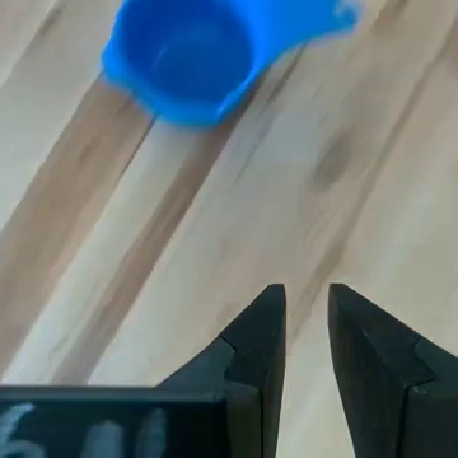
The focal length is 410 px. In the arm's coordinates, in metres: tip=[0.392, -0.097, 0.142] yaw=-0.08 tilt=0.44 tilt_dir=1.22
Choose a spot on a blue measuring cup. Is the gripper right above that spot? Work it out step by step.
Blue measuring cup: at (187, 57)
Spot straight below the gripper: (260, 281)
Gap right in the image ≈ -0.046 m
Gap up in the image ≈ 0.139 m
Image right, in the arm's axes = (cos(yaw), sin(yaw)) = (cos(-0.08), sin(-0.08)) = (0.997, -0.080)
Image up, in the arm's axes = (-sin(yaw), cos(yaw)) = (0.080, 0.997)
Move = gap right × image right + gap up × image up = -0.046 × (0.997, -0.080) + 0.139 × (0.080, 0.997) = (-0.035, 0.142) m
Goal = tip + move = (0.392, -0.097) + (-0.035, 0.142) = (0.357, 0.045) m
Distance to move = √((-0.035)² + 0.142²) = 0.146 m
Lined up (within 0.02 m)? 0.146 ≥ 0.02, so no
